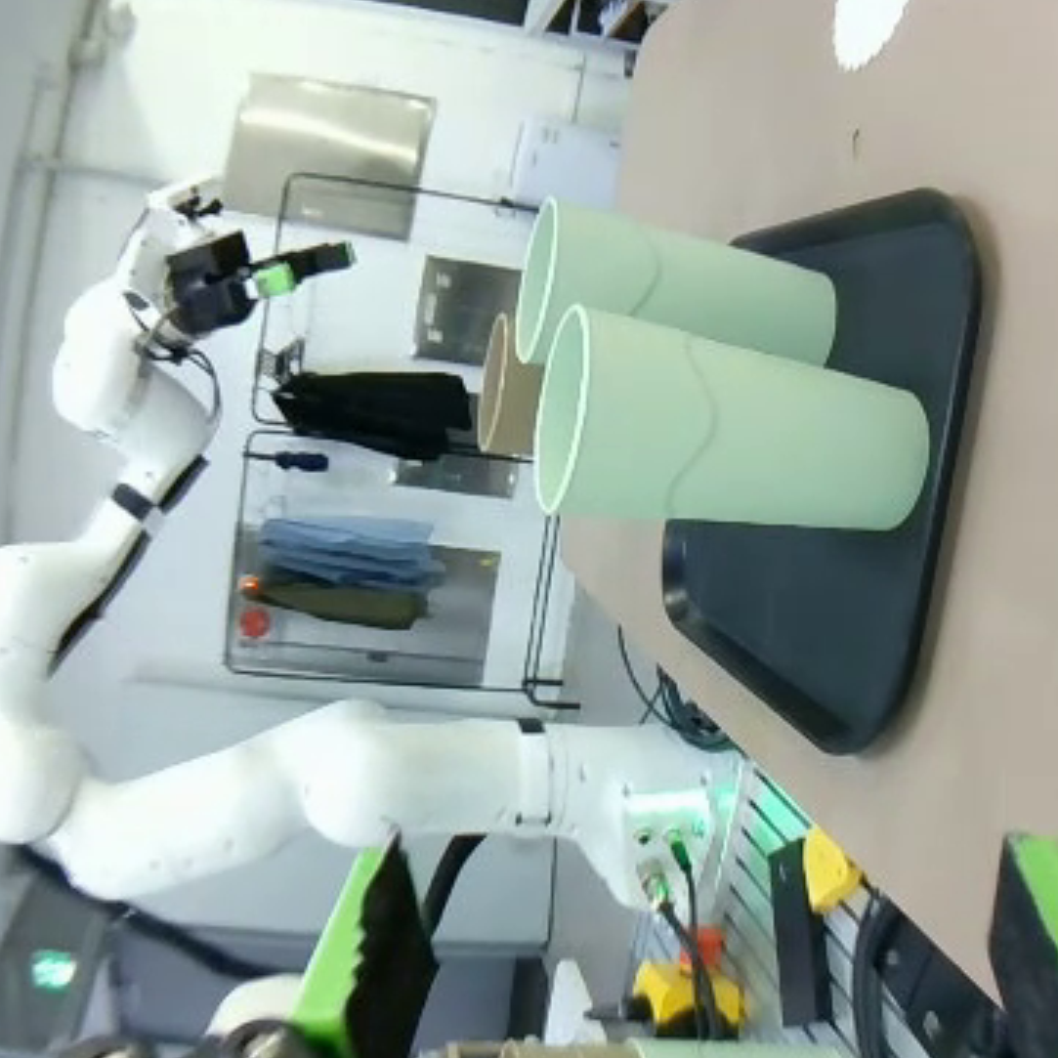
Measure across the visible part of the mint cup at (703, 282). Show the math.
True size ≈ 16.5 cm
Edge pixels: (523, 281), (831, 284)
Size in pixels = sqrt((831 - 523)^2 + (284 - 281)^2) = 308 px
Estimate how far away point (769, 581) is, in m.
0.602
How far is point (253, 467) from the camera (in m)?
4.062
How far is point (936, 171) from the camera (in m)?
0.469
